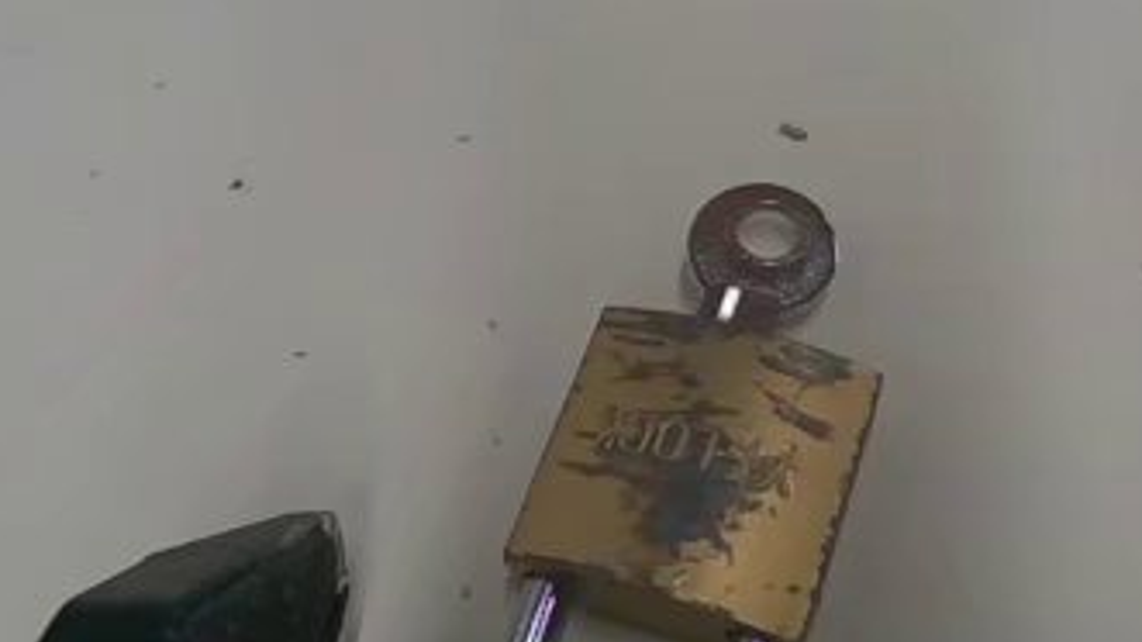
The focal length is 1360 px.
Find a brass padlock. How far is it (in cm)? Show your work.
Position in the image: (684, 505)
Endpoints: (540, 463), (824, 579)
Size in the image = sqrt((824 - 540)**2 + (579 - 463)**2) = 307 px
Real size ~ 2.3 cm
Depth = focal length * real size / size in the image = 1360 * 2.3 / 307 = 10.2 cm
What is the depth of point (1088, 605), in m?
0.102
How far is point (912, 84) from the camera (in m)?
0.124
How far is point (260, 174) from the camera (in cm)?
12.8
